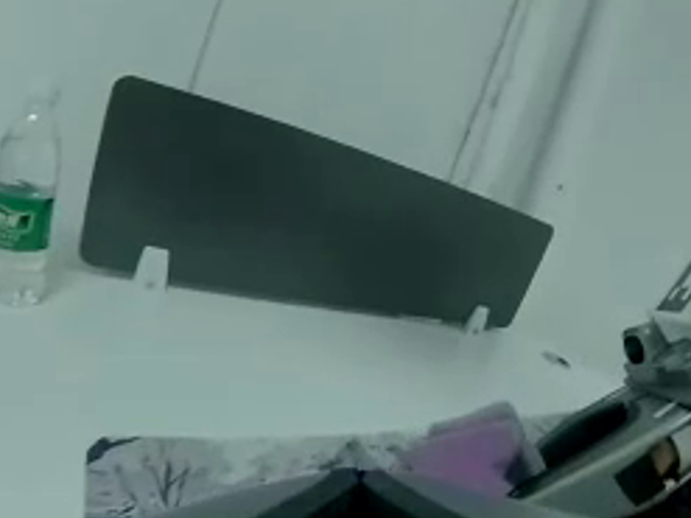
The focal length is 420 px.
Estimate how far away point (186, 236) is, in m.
0.522
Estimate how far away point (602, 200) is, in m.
0.897
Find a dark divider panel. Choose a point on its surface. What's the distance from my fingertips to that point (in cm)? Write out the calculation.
Where the fingertips would meet: at (383, 466), depth ≈ 11.0 cm
Dark divider panel: at (306, 239), depth ≈ 59.6 cm
Ahead = object depth - fingertip depth = 59.6 - 11.0 = 48.6 cm
Right of the fingertips ≈ -7.7 cm
Down from the fingertips ≈ -10.0 cm
Straight-line distance = √(ahead² + right² + down²) = √(48.6² + (-7.7)² + (-10.0)²) = 50.2 cm
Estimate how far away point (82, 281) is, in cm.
47.5
